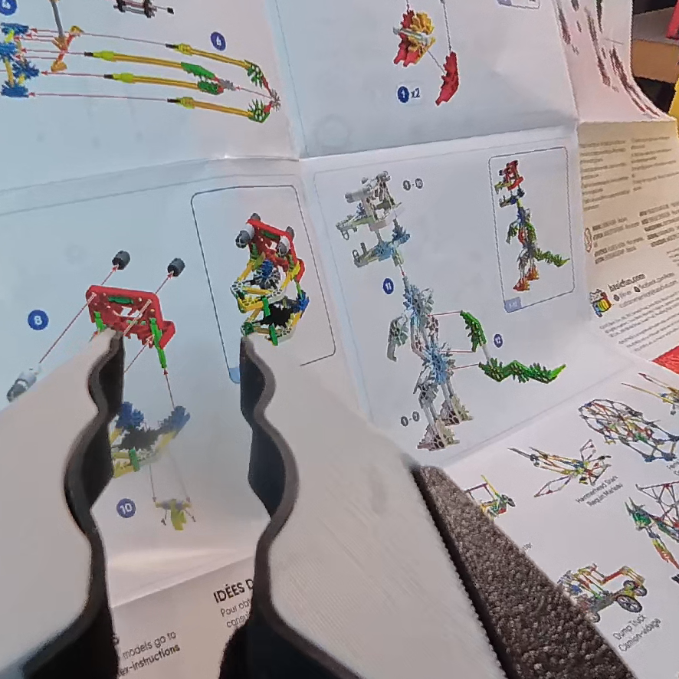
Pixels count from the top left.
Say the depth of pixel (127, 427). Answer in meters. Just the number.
0.205
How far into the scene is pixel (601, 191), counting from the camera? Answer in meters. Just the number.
0.424
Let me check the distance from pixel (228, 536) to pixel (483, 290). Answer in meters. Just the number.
0.184
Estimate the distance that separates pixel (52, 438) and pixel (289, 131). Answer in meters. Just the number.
0.197
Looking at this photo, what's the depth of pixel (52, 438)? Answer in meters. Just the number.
0.091
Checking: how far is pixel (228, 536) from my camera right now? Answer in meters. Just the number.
0.220
